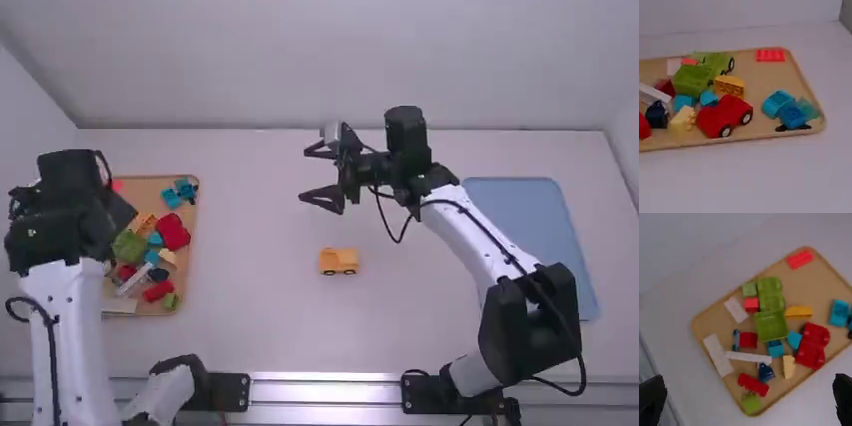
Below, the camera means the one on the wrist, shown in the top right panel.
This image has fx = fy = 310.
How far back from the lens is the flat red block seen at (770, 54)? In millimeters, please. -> 714 mm from the camera.
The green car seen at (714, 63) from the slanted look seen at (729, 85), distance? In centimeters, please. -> approx 8.4 cm
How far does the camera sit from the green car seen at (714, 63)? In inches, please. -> It's about 25.5 in away.
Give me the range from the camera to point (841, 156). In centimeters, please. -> The camera is 51.0 cm from point (841, 156).
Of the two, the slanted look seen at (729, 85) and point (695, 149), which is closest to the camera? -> Point (695, 149) sits closer.
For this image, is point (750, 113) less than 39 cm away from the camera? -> No
